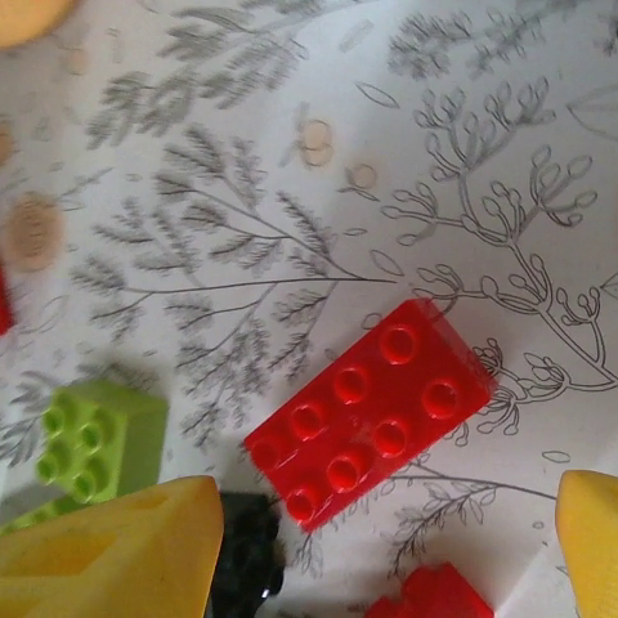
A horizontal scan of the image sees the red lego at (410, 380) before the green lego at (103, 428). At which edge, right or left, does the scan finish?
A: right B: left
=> B
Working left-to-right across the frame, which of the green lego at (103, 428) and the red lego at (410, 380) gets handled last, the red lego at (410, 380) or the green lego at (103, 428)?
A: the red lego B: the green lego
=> A
